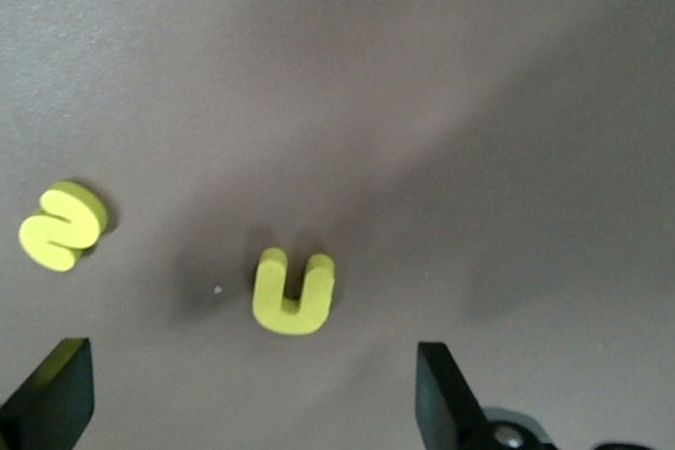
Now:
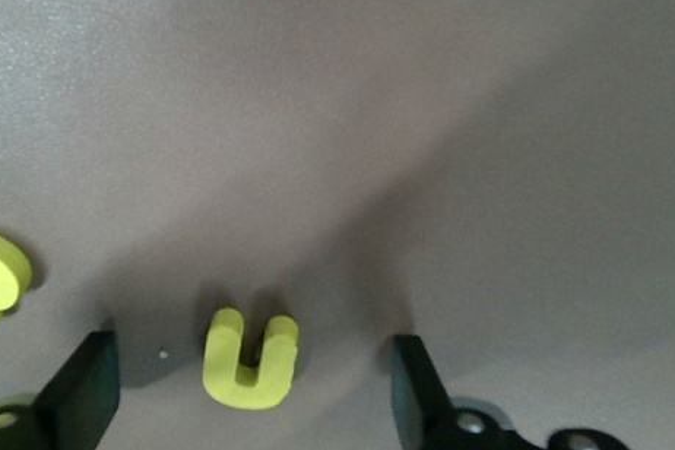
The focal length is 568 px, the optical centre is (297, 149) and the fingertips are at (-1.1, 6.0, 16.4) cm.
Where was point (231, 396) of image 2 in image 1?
[277, 323]
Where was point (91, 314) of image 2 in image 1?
[156, 255]
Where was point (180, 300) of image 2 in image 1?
[233, 240]
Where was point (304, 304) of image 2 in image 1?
[340, 244]
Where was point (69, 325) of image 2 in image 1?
[138, 263]
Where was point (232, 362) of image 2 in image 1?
[278, 294]
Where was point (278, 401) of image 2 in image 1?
[318, 326]
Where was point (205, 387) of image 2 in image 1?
[254, 315]
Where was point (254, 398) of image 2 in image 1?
[297, 324]
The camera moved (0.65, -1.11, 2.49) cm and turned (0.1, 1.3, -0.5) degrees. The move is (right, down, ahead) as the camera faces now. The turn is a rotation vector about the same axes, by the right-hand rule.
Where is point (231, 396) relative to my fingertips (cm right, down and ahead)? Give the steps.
In image 1: (277, 323)
Lens distortion: small
Without the rotation = (277, 323) rotated by (-0.1, -1.3, 0.5) degrees = (263, 324)
Disparity in y = 324 − 396 = -72 px
Pixels from centre = 324 − 149 = 175 px
Depth = (focal length × move down − pixels from centre × move ahead) ÷ disparity = (568 × (-1.11) − 175 × 2.49) ÷ (-72) = (-630.48 − 435.75) ÷ (-72) = -1066.23 ÷ (-72) = 14.8 cm
Right of the camera = (x − centre x) × depth ÷ focal length = (231 − 297) × 14.8 ÷ 568 = -1.7 cm
Down from the camera = (y − centre y) × depth ÷ focal length = (396 − 149) × 14.8 ÷ 568 = 6.4 cm
From the fingertips = (right, down, depth) − fingertips = (-1.7, 6.4, 14.8) − (-1.1, 6.0, 16.4) = (-0.6, 0.4, -1.6) cm
Between the fingers? yes
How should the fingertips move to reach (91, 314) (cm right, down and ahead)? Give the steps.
In image 1: (156, 255)
Lens distortion: small
Without the rotation = (156, 255) rotated by (-0.1, -1.3, 0.5) degrees = (141, 255)
Disparity in y = 255 − 314 = -59 px
Pixels from centre = 255 − 149 = 106 px
Depth = (focal length × move down − pixels from centre × move ahead) ÷ disparity = (568 × (-1.11) − 106 × 2.49) ÷ (-59) = (-630.48 − 263.94) ÷ (-59) = -894.42 ÷ (-59) = 15.2 cm
Right of the camera = (x − centre x) × depth ÷ focal length = (91 − 297) × 15.2 ÷ 568 = -5.5 cm
Down from the camera = (y − centre y) × depth ÷ focal length = (314 − 149) × 15.2 ÷ 568 = 4.4 cm
From the fingertips = (right, down, depth) − fingertips = (-5.5, 4.4, 15.2) − (-1.1, 6.0, 16.4) = (-4.4, -1.6, -1.2) cm
Between the fingers? maybe
